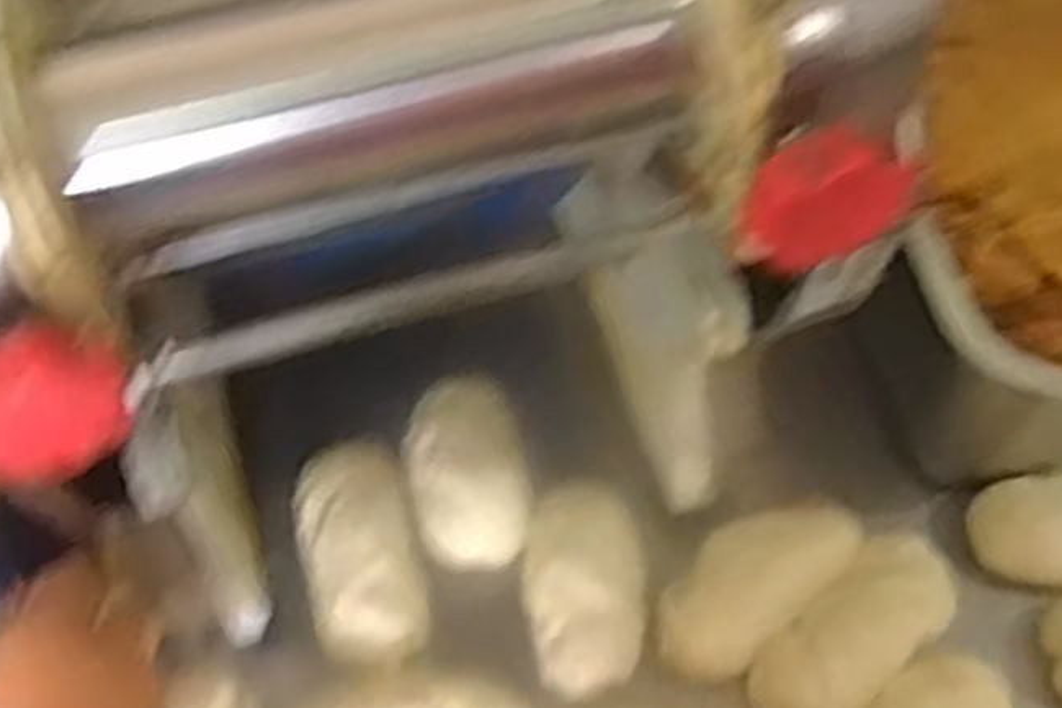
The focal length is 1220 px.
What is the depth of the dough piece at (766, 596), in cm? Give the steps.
Edges: (669, 666), (832, 503)
Actual size ≈ 10.9 cm
Size in pixels = √((832 − 669)² + (666 − 503)²) = 231 px
Depth = focal length × actual size ÷ size in pixels = 1220 × 10.9 ÷ 231 = 57.6 cm
